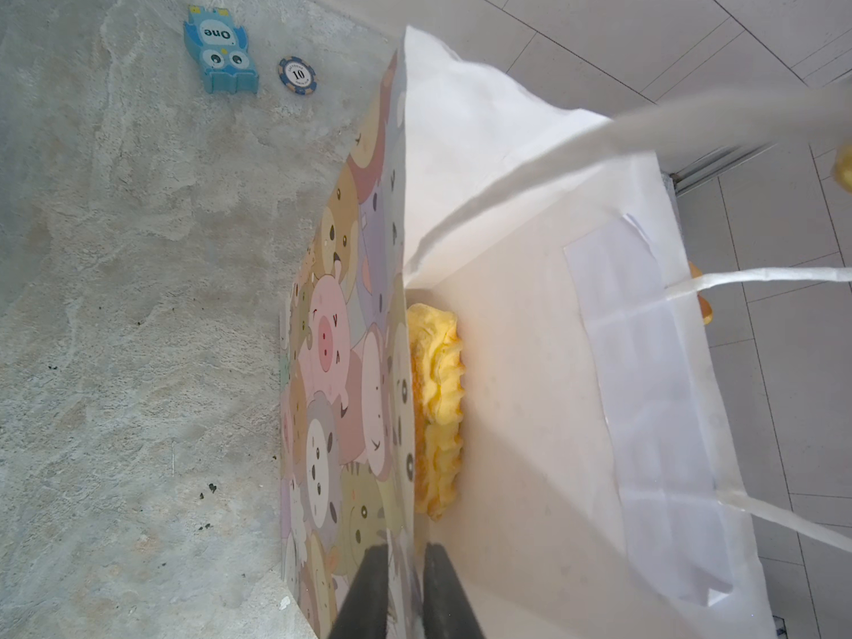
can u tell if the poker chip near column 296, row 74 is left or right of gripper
It's left for the poker chip near column 296, row 74.
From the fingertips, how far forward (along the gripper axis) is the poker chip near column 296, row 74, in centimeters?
Estimated 41.1 centimeters.
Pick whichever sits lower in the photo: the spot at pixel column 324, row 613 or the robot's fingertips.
In the photo, the spot at pixel column 324, row 613 appears lower than the robot's fingertips.
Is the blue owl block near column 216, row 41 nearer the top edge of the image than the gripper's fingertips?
Yes.
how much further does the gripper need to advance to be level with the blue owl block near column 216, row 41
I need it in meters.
0.368 meters more.
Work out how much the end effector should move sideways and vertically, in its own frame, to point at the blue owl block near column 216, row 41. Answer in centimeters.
It's 17.1 centimeters to the left and 15.8 centimeters up in the gripper's frame.
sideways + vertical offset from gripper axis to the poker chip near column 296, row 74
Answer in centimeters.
The alignment correction needed for the poker chip near column 296, row 74 in the gripper's own frame is 11.2 centimeters to the left and 13.9 centimeters up.
